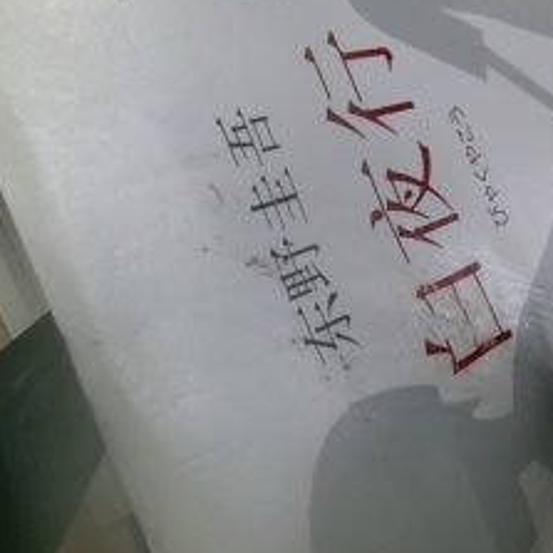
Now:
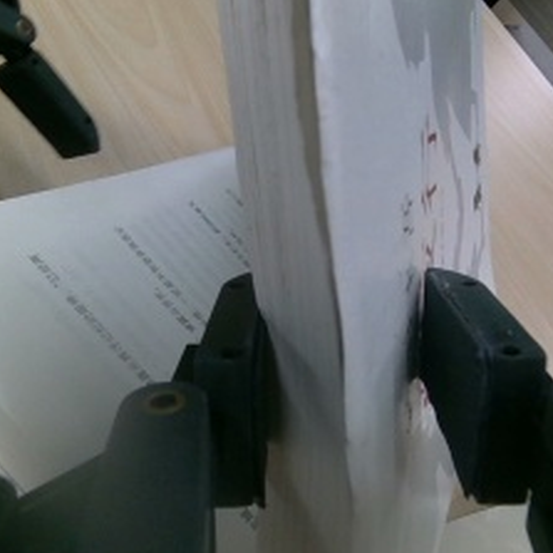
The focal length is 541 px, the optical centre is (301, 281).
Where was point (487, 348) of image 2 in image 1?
on the gripper
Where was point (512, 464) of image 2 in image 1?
on the gripper
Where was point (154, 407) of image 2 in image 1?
on the gripper
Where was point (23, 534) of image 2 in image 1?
on the gripper
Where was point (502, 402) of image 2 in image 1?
on the gripper
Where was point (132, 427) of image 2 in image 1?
on the gripper
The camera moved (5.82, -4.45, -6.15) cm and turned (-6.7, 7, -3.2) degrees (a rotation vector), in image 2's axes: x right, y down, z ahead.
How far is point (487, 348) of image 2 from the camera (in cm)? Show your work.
Same point in image 1: it moves with the camera, so can't triangulate
Depth by eye ~ 7.5 cm
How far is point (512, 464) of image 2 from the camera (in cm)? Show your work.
Same point in image 1: it moves with the camera, so can't triangulate
Depth by eye ~ 7.7 cm
